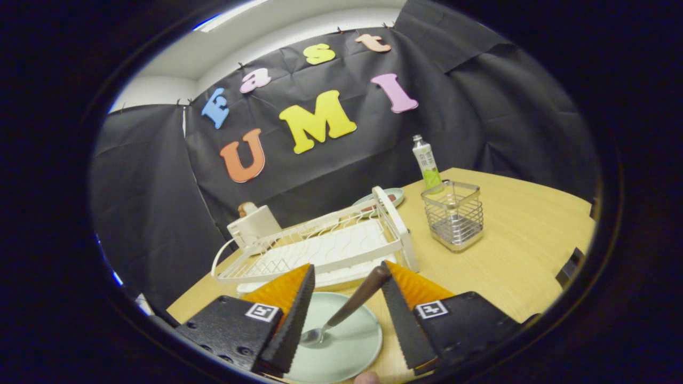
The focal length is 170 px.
Question: The green-labelled bottle at <427, 162> vs pixel <406, 192>, which is nearer the lens?
Answer: The green-labelled bottle at <427, 162>

Question: When you look at this picture and think about how far things are from the camera, which would you say is nearer, pixel <221, 193> or pixel <477, 257>?
Answer: Pixel <477, 257>

Question: How far away does pixel <290, 98> sit from the point where this was shot?
Answer: 0.797 meters

Question: What's the spatial distance between pixel <268, 286> and the green-labelled bottle at <427, 162>?
Answer: 0.541 meters

Question: Is pixel <292, 221> farther from the camera than pixel <268, 286>?
Answer: Yes

Question: If I'm looking through this camera, how far away is pixel <357, 74>?
Answer: 0.760 meters

